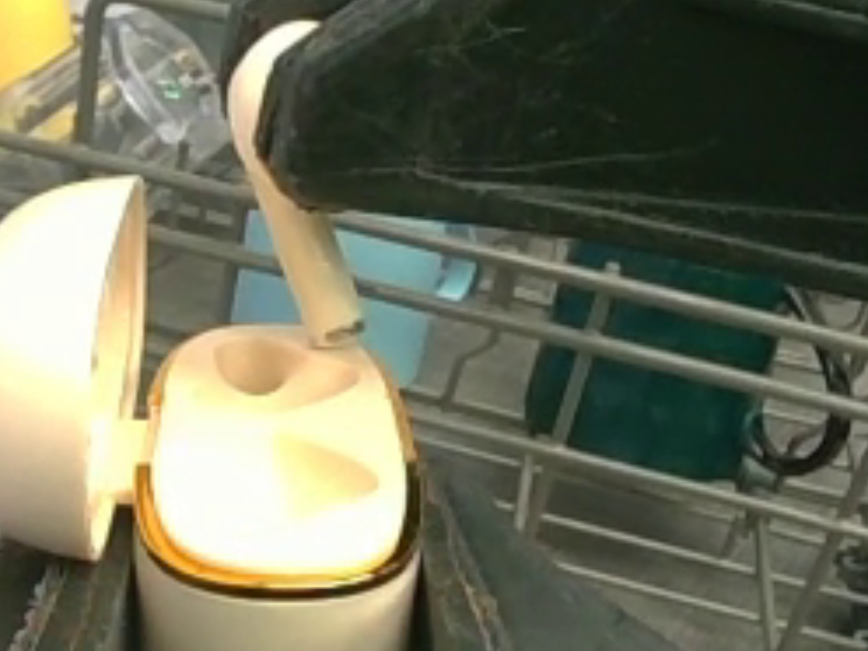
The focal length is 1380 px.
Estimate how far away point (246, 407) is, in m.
0.118
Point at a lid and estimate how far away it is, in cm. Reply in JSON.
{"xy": [40, 330], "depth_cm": 9.6}
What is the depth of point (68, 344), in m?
0.095
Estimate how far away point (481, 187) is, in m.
0.124
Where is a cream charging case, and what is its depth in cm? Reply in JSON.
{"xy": [267, 467], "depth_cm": 11.1}
